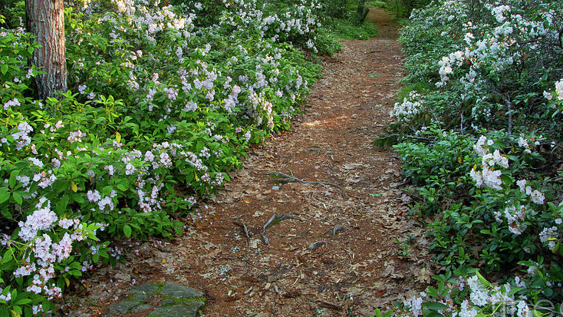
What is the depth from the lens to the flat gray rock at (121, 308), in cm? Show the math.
Edges: (108, 308), (139, 303)
Actual span across the view ≈ 24.9 cm
Apparent span = √((139 - 108)² + (308 - 303)²) = 31 px
Focal length ≈ 400 px
Distance = focal length × actual span / apparent span = 400 × 24.9 / 31 = 321.3 cm
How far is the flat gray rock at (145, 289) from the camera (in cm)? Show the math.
Edges: (132, 288), (156, 292)
Actual span across the view ≈ 20.7 cm
Apparent span = √((156 - 132)² + (292 - 288)²) = 24 px
Distance = focal length × actual span / apparent span = 400 × 20.7 / 24 = 345.0 cm
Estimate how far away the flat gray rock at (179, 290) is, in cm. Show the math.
Edges: (162, 287), (202, 296)
Actual span across the view ≈ 34.3 cm
Apparent span = √((202 - 162)² + (296 - 287)²) = 41 px
Distance = focal length × actual span / apparent span = 400 × 34.3 / 41 = 334.6 cm
